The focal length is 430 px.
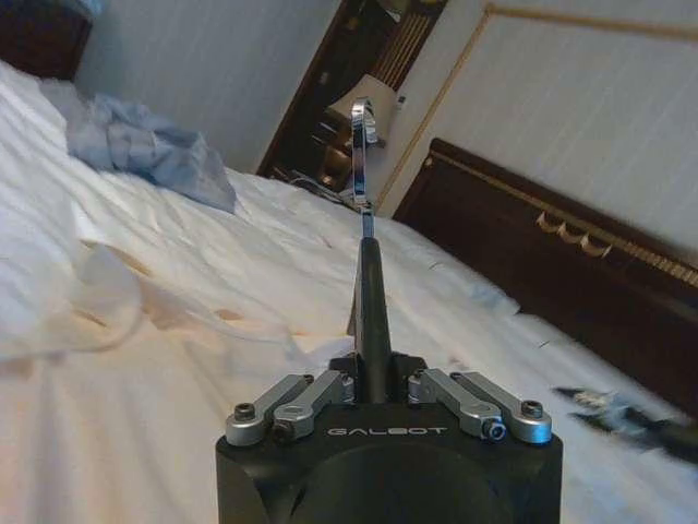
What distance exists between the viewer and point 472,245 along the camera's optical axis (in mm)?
2211

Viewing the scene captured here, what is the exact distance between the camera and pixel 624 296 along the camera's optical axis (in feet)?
5.609

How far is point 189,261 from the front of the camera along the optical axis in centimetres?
67.3

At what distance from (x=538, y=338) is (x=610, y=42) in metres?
1.498

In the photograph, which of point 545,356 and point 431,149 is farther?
point 431,149

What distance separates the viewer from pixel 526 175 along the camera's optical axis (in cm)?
212.6

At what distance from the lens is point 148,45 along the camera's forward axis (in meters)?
2.976

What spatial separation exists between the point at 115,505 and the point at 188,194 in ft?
2.817

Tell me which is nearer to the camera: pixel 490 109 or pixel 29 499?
pixel 29 499

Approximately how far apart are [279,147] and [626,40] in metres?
2.615

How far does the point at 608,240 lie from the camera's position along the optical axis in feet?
5.841

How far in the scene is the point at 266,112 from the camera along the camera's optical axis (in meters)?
3.689

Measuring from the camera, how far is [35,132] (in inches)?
33.71

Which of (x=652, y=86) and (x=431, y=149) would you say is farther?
(x=431, y=149)

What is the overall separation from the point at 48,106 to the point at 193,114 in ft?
8.177

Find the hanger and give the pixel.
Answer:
[359, 164]

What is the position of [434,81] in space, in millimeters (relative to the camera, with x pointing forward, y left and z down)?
(2666, -516, -1156)

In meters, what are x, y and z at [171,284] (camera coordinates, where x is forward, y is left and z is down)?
(0.599, 0.251, 0.024)
